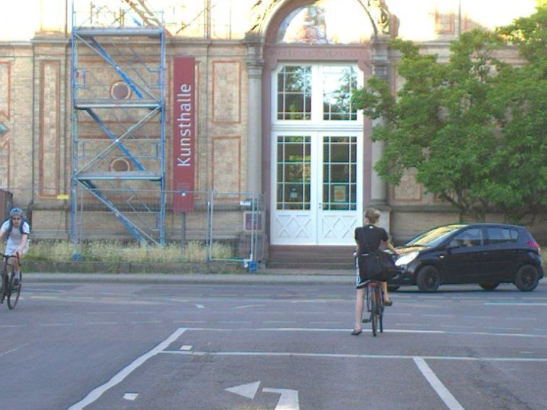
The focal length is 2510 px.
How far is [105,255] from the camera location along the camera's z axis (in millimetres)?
67601

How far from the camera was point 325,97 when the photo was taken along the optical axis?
72.3 meters

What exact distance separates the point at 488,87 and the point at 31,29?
14.3 meters

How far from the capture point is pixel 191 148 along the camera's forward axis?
7200 cm

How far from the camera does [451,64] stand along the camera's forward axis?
67.4 m

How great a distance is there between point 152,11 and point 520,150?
11845mm

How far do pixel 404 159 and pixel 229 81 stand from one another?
6.48 meters

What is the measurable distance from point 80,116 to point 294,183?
644cm

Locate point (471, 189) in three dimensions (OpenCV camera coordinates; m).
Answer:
(5.65, -0.44, 71.69)

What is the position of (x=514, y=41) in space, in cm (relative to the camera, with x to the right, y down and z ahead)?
(666, -449, 6919)

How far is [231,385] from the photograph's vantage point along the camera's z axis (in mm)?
23735

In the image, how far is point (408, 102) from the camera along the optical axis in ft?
225

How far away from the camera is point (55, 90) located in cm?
7293

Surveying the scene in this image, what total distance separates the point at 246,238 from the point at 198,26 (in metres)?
6.22

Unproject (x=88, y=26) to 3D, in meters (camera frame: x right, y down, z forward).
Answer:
(-5.33, -5.10, 72.14)

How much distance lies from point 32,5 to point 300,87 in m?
8.21

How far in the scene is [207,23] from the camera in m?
71.9

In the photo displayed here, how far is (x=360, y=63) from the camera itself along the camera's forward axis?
72.2 meters
